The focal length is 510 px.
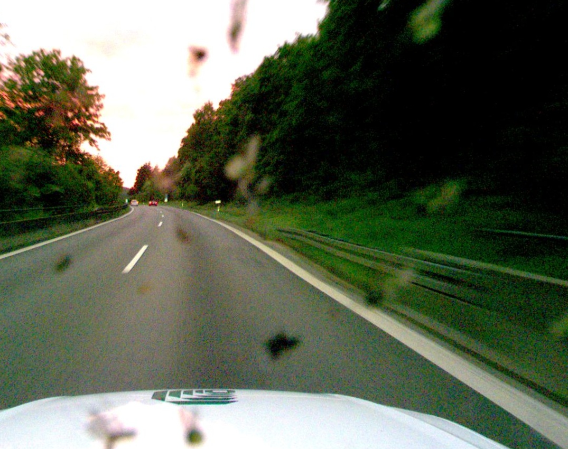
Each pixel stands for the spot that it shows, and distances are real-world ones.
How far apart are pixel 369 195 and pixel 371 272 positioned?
14.2 metres

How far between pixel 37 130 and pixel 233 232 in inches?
946

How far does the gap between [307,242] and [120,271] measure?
193 inches

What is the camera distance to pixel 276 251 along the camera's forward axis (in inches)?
604

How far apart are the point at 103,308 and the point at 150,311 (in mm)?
729

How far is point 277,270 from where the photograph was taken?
1153 centimetres

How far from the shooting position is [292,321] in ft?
22.1

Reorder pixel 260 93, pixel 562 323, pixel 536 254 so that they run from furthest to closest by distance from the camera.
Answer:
pixel 260 93 → pixel 536 254 → pixel 562 323

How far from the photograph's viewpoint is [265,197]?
46096mm

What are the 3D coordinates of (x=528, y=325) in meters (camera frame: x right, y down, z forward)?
(2.04, 0.83, 4.94)

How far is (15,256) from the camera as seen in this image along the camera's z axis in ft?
43.0

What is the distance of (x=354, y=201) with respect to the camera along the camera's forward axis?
23.2 meters

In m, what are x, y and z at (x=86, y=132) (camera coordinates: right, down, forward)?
(-17.55, -8.08, 42.87)

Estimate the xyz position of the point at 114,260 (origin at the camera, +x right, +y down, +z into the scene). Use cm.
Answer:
(-432, 92, 1255)

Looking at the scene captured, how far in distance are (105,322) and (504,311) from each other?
4.39 meters

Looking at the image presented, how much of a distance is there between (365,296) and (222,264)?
15.2ft

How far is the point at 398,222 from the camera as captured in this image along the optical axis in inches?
721

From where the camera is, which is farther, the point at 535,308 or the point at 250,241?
the point at 250,241

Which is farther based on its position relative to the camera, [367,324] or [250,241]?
[250,241]

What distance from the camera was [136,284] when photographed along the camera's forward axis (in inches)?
361

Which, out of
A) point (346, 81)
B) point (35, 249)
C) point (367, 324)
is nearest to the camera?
point (367, 324)

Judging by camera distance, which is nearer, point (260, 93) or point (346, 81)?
point (346, 81)

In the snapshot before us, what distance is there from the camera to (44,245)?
1636 centimetres
